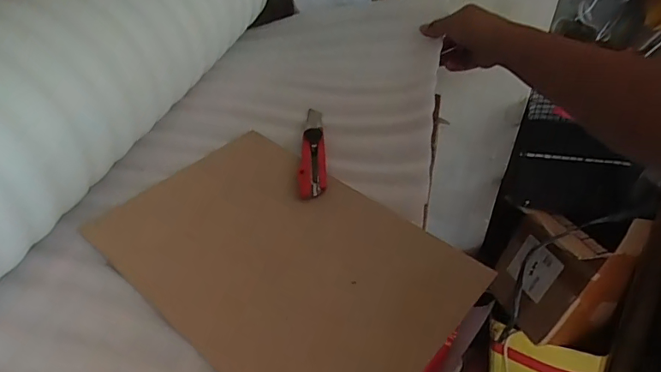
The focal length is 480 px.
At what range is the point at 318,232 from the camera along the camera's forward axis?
0.474 m

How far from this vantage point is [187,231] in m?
0.473

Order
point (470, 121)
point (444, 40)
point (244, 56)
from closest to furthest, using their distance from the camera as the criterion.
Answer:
point (444, 40) → point (244, 56) → point (470, 121)

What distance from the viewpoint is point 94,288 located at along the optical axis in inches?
16.89

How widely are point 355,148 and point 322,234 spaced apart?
0.490 ft

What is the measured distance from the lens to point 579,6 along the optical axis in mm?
798

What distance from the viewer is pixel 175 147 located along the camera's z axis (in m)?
0.603

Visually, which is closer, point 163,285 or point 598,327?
point 163,285

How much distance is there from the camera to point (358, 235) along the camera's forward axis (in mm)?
472

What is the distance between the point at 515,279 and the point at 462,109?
0.376 m

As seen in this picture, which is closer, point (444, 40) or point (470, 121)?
point (444, 40)

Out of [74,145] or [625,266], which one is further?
[625,266]

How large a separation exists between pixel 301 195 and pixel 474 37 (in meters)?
0.338

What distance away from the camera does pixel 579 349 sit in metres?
0.962

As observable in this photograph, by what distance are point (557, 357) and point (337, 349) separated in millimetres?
759

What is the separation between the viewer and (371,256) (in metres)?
0.452

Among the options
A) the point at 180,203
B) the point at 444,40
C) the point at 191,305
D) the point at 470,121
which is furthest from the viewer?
the point at 470,121

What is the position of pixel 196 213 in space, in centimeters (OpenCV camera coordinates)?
(-13.9, 2.8, 49.4)

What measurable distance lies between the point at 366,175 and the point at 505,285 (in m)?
0.612

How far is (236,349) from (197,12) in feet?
1.492

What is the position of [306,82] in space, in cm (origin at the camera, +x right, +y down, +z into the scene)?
(-3.4, -15.0, 69.5)

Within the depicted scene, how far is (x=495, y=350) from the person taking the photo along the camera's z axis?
3.597ft

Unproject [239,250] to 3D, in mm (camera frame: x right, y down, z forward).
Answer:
(-87, 61, 453)
